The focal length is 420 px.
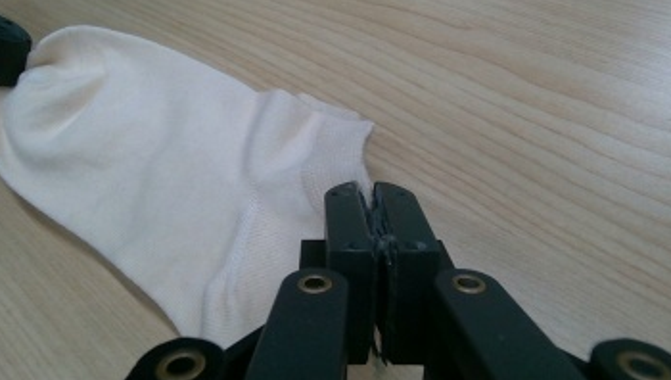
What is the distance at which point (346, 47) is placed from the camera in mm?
196

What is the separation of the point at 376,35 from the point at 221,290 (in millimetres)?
143

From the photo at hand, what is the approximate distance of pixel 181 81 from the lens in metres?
0.167

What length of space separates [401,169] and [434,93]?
1.62 inches

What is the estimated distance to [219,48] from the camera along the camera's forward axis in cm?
20.8

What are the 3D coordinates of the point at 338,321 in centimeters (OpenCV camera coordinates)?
(0.0, 1.9, 6.1)

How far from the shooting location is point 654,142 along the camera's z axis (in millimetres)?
148

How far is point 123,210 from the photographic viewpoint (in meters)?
0.139

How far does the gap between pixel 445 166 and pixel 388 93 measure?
44 mm

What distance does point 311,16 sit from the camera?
0.697 ft

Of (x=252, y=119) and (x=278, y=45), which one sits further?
(x=278, y=45)

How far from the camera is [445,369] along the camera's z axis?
0.068 m

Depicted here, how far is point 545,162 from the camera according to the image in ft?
0.490

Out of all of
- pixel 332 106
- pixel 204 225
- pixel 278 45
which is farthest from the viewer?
pixel 278 45

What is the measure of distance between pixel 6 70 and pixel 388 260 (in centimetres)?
18.7

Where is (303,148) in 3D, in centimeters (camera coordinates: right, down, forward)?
(-1.0, -1.3, 13.3)

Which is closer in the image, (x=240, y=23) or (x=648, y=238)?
(x=648, y=238)

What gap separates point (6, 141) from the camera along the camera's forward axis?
0.167m

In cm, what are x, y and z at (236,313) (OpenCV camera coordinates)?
(-2.5, 3.1, 10.4)

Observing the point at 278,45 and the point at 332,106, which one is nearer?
the point at 332,106

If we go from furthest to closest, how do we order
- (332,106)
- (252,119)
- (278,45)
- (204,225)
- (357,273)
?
(278,45) → (332,106) → (252,119) → (204,225) → (357,273)

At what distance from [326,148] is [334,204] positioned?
4.3 cm

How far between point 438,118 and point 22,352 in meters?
0.168
